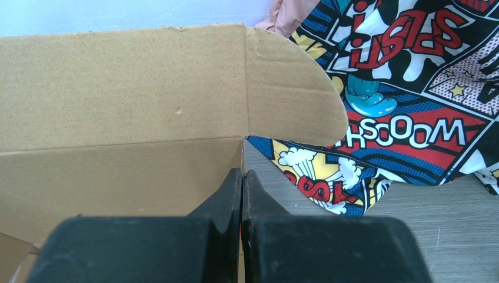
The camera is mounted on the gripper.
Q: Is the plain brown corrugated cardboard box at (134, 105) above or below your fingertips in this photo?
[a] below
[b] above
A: [b] above
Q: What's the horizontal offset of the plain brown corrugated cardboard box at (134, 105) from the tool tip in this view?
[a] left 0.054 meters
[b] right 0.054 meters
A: [a] left 0.054 meters
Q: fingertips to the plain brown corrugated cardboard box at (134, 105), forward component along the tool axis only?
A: 0.016 meters
